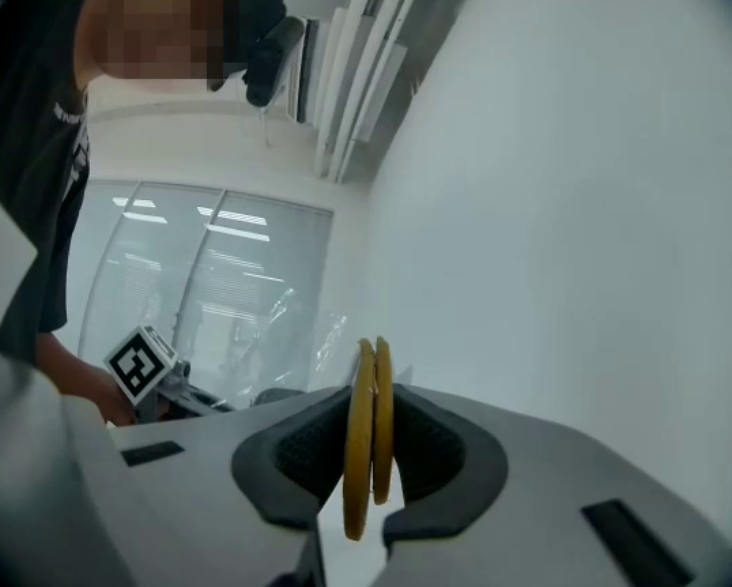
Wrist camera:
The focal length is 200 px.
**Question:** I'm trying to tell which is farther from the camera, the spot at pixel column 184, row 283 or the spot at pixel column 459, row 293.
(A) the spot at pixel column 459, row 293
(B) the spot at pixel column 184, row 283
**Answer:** B

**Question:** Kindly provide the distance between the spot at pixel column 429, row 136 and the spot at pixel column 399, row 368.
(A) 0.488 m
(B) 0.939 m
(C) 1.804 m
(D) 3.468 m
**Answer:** B

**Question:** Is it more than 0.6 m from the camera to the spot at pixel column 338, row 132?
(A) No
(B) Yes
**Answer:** B

